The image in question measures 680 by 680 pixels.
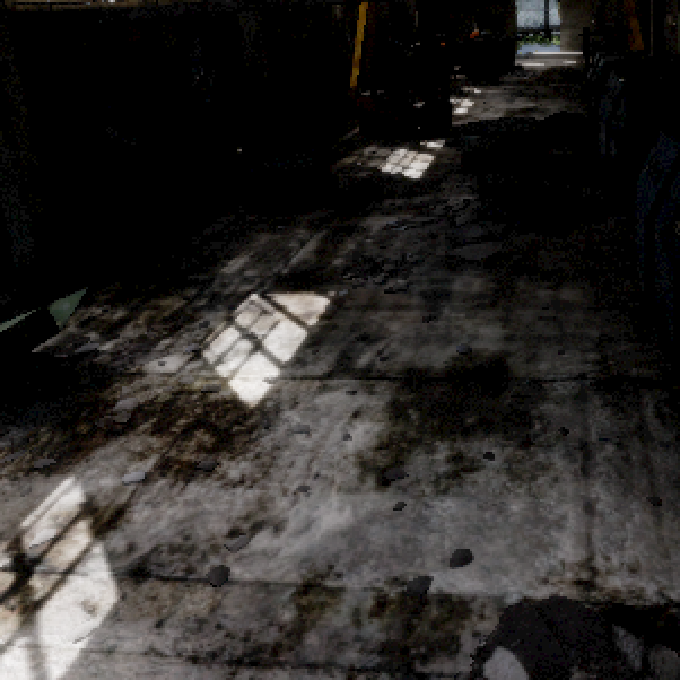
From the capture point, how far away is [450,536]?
18.1 feet

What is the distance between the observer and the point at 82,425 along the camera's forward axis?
772 centimetres

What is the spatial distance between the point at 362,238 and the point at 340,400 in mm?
5144

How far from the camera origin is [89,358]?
9.09m

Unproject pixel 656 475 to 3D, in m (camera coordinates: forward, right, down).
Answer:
(5.72, 2.50, 1.04)

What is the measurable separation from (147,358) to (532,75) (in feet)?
93.1

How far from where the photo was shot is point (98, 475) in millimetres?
6910

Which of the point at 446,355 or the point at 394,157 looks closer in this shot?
the point at 446,355

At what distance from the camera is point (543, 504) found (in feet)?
18.5

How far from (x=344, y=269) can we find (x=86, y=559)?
5.66m

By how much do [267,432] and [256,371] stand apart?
4.11 feet

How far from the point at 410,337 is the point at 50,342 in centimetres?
451

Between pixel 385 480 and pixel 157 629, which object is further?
pixel 385 480

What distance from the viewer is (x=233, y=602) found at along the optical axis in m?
5.34

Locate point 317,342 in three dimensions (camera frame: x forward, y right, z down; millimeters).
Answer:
(8688, -221, -29)

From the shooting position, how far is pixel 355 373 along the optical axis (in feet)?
25.8

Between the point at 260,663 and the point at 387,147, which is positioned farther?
the point at 387,147

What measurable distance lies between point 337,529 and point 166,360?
377 cm

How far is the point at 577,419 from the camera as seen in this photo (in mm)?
6546

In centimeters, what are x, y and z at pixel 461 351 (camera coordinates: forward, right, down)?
(794, 135, 9)

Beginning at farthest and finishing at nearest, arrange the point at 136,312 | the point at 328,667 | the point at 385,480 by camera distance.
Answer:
the point at 136,312 → the point at 385,480 → the point at 328,667

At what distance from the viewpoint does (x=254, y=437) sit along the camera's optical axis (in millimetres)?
7080

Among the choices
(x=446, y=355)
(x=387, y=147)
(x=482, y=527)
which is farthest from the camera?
(x=387, y=147)
